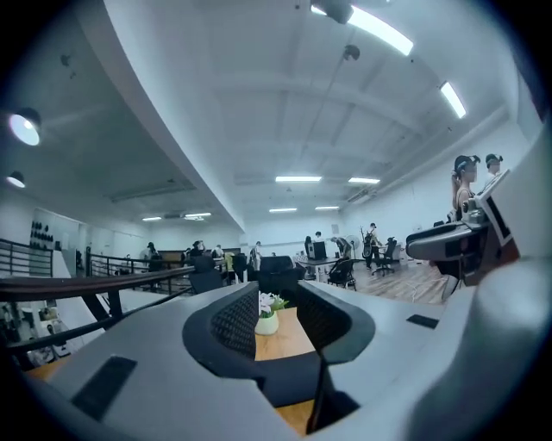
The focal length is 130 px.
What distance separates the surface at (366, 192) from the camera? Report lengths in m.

4.51 m.

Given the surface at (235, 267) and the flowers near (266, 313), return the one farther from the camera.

The surface at (235, 267).

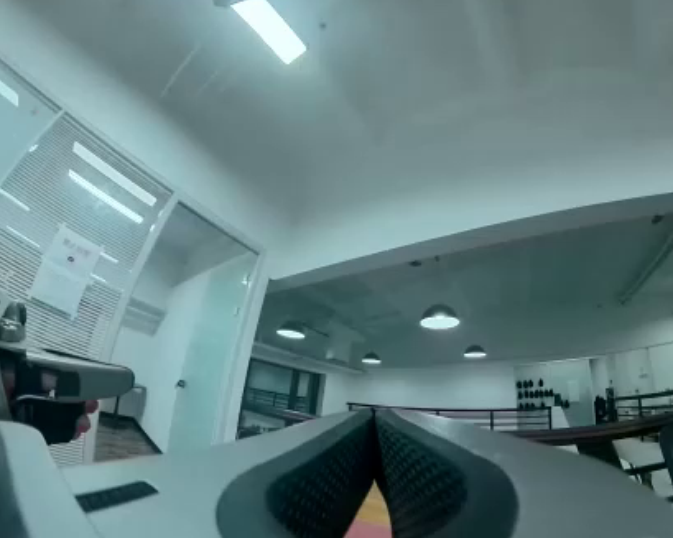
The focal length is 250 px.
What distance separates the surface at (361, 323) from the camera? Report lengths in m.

5.77 m.

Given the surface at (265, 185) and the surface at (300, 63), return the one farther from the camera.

The surface at (265, 185).

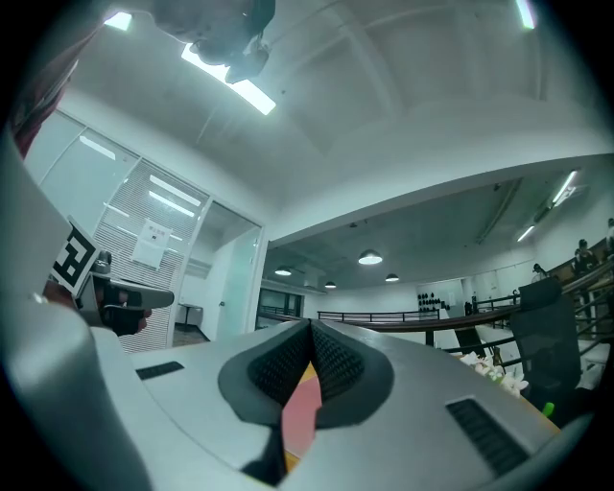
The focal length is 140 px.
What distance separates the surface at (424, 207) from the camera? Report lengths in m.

2.80 m.

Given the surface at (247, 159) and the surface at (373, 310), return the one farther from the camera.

The surface at (373, 310).

